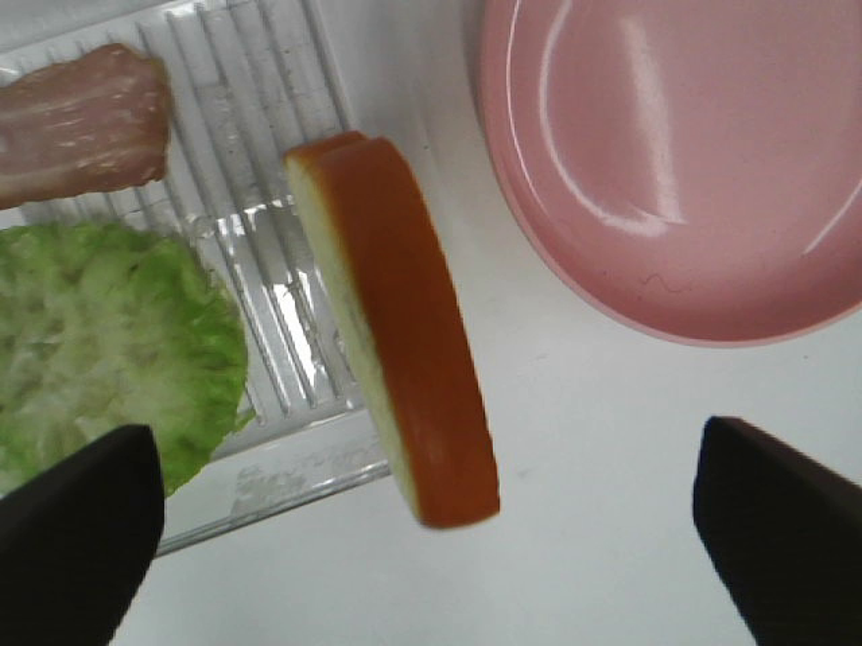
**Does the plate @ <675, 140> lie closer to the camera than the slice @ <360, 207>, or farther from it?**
farther

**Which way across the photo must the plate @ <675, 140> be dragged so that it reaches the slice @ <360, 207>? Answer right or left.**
left

